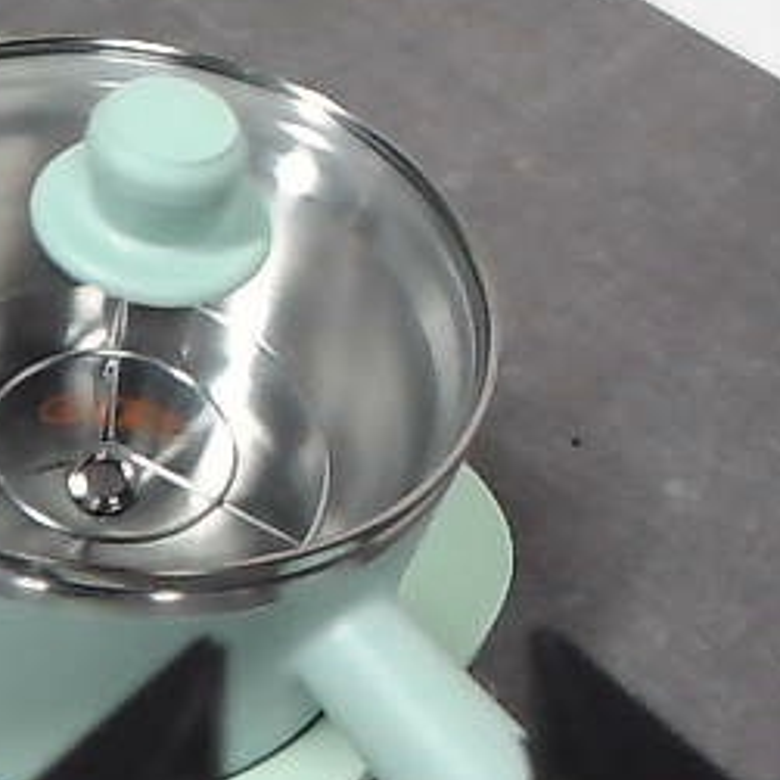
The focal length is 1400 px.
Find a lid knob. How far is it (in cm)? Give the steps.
Position in the image: (150, 212)
Edge pixels: (84, 280), (238, 126)
Span in the image = √((238 − 84)² + (280 − 126)²) = 218 px
True span ≈ 4.3 cm
Depth = focal length × true span ÷ span in the image = 1400 × 4.3 ÷ 218 = 27.6 cm
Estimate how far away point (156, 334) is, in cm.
35.3
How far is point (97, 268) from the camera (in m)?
0.28
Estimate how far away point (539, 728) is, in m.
0.11
